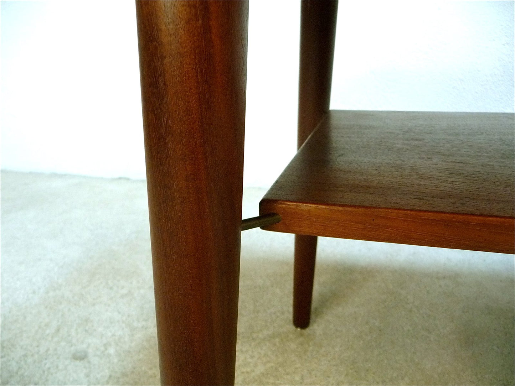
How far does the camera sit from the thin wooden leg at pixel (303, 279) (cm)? 89.1
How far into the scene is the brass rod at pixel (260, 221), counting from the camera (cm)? 56.2
